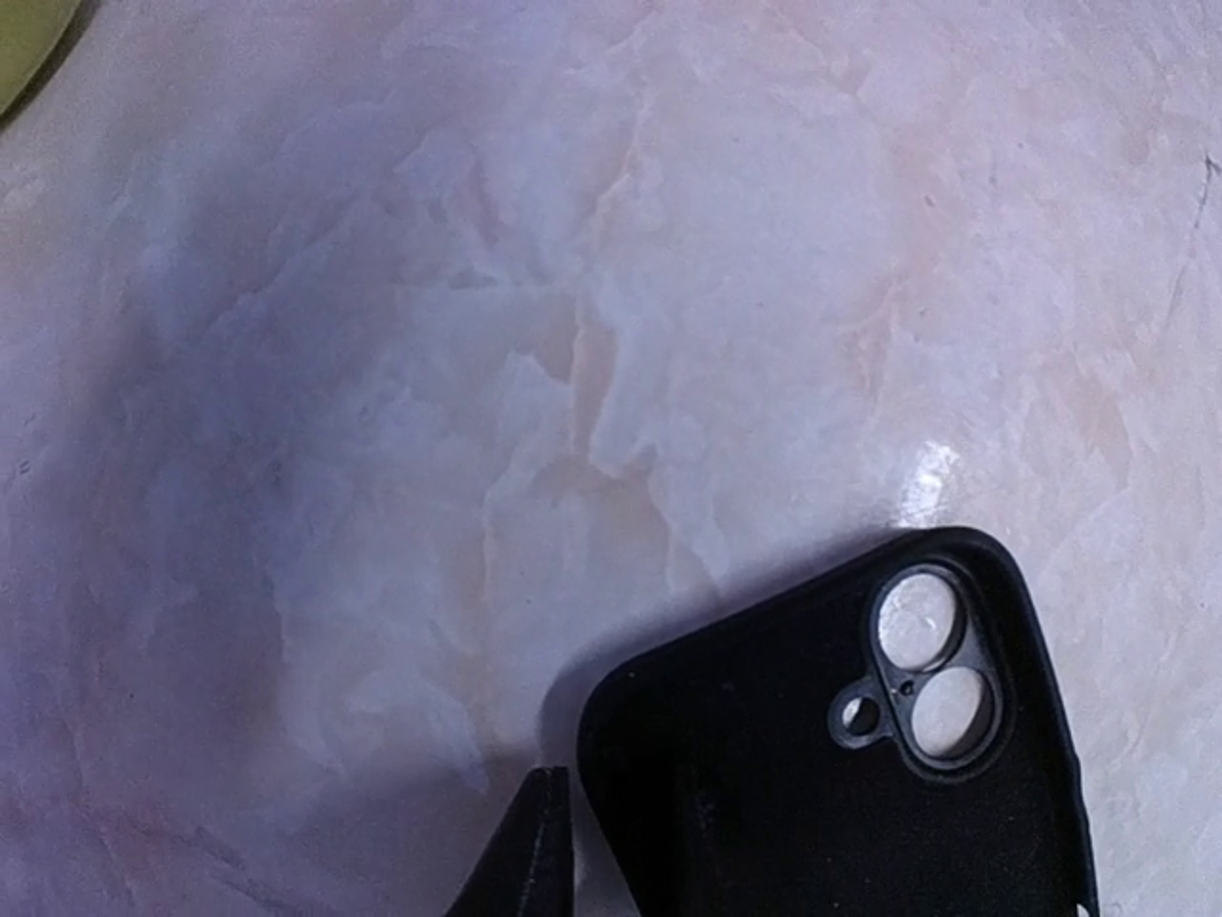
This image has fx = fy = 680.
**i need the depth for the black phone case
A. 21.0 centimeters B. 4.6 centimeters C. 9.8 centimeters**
C. 9.8 centimeters

